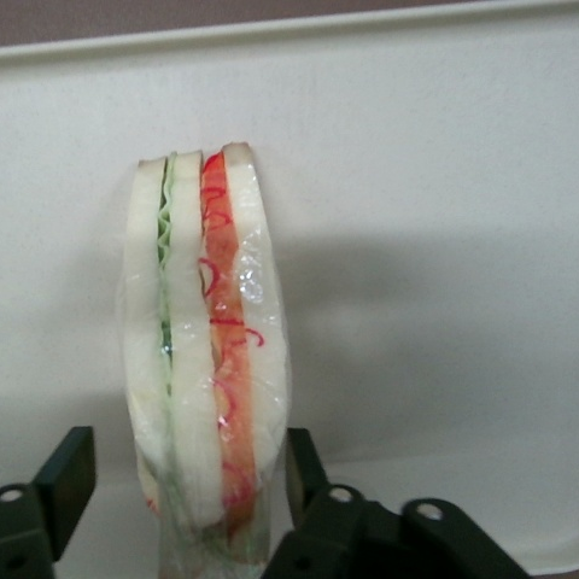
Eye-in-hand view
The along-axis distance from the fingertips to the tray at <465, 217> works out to 49 millimeters.
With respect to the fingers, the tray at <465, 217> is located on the right.
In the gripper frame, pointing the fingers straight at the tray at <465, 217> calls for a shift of 114 millimeters to the right and 79 millimeters up.
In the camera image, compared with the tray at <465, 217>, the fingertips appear lower.
